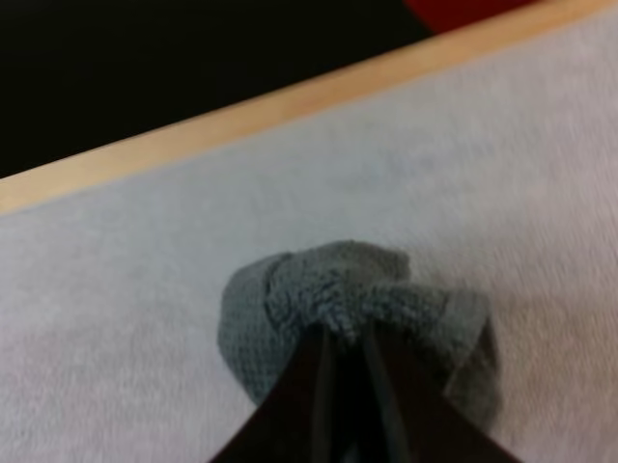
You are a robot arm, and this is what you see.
In this photo, of pixel 537,284 and pixel 103,280, the more distant one is pixel 103,280.
Pixel 93,238 lies at roughly 521 millimetres from the camera.
Weighing pixel 80,164 against pixel 480,136 for camera distance, the nearer is pixel 480,136.
The z-distance from the camera to pixel 498,191 is 381 millimetres.
The vector from pixel 594,128 to pixel 537,284 has a length of 109 millimetres.
The actual distance between pixel 480,136 and pixel 93,238 is close to 337 millimetres.
The depth of pixel 594,128 is 373 millimetres.
